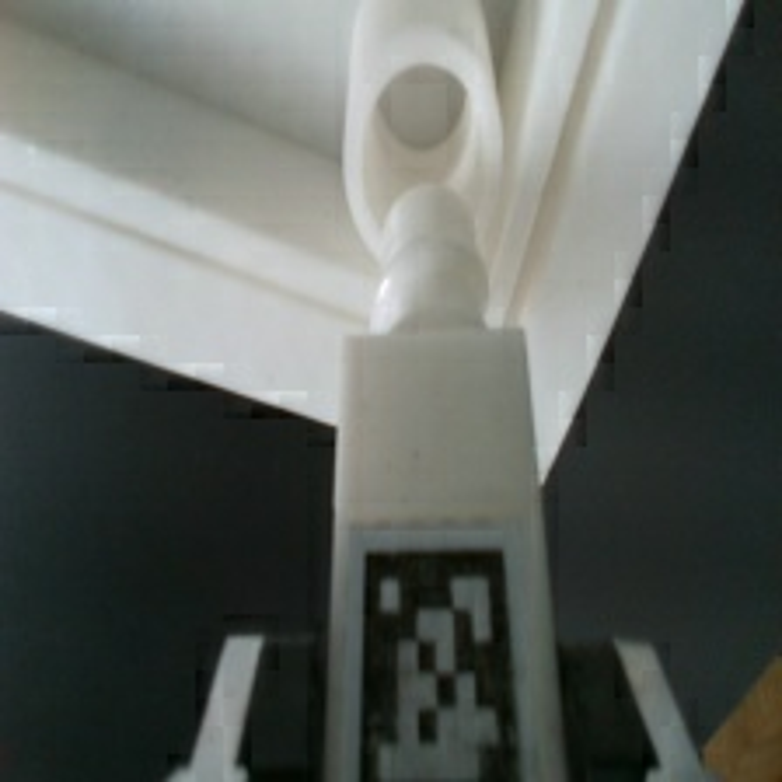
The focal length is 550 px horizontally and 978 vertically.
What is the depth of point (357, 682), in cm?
7.1
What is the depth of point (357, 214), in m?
0.122
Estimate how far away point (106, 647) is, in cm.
23.9
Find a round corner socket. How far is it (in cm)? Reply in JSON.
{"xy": [396, 43], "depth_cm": 10.8}
